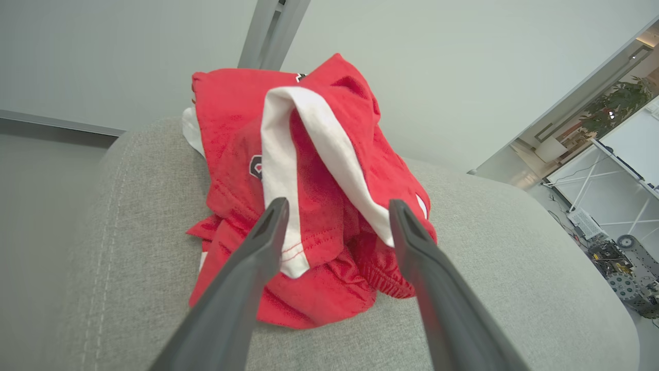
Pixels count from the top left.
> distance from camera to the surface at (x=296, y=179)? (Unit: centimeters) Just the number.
13.4
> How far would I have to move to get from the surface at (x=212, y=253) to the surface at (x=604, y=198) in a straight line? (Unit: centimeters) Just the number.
379.7
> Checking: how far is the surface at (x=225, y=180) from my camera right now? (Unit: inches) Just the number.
6.4
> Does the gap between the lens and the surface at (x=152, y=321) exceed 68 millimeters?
yes
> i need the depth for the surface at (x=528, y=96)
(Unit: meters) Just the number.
0.812
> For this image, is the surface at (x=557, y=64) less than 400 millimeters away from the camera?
no
